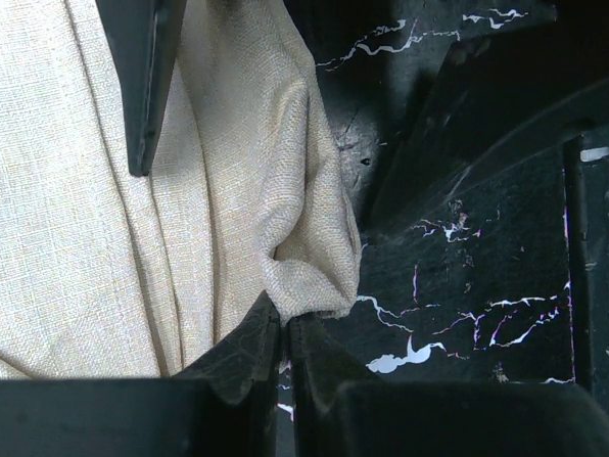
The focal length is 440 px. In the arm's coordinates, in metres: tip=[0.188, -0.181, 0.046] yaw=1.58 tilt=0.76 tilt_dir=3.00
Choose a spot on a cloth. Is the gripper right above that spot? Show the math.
Cloth: at (102, 268)
Going straight down, the gripper lands at: (276, 287)
Offset right in the image ≈ -0.063 m
Offset up in the image ≈ 0.010 m
Image right, in the arm's axes = (cos(yaw), sin(yaw)) = (cos(1.58), sin(1.58)) = (-0.009, 1.000)
Image up, in the arm's axes = (-sin(yaw), cos(yaw)) = (-1.000, -0.009)
Move = offset right × image right + offset up × image up = -0.063 × (-0.009, 1.000) + 0.010 × (-1.000, -0.009) = (-0.009, -0.063) m
Target = tip + move = (0.188, -0.181) + (-0.009, -0.063) = (0.179, -0.244) m
Length of the move = √((-0.009)² + (-0.063)²) = 0.064 m
Lined up (within 0.02 m)? 0.064 ≥ 0.02, so no
